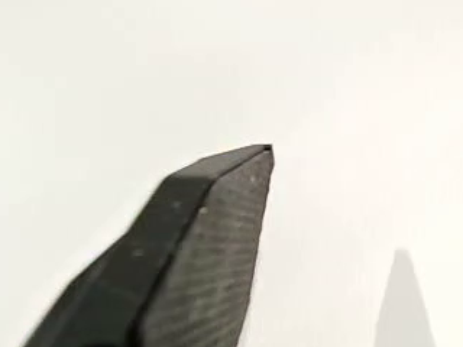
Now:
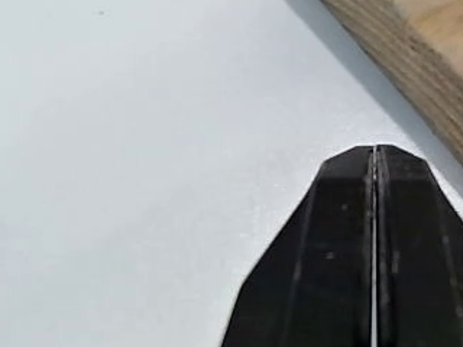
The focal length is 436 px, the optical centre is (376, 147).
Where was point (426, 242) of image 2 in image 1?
on the gripper
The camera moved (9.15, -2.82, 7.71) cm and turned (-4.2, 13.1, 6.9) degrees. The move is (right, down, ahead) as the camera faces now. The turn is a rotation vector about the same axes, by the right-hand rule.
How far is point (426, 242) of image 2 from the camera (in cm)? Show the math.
Match in image 1: it moves with the camera, so can't triangulate
Depth by eye: about 6.5 cm
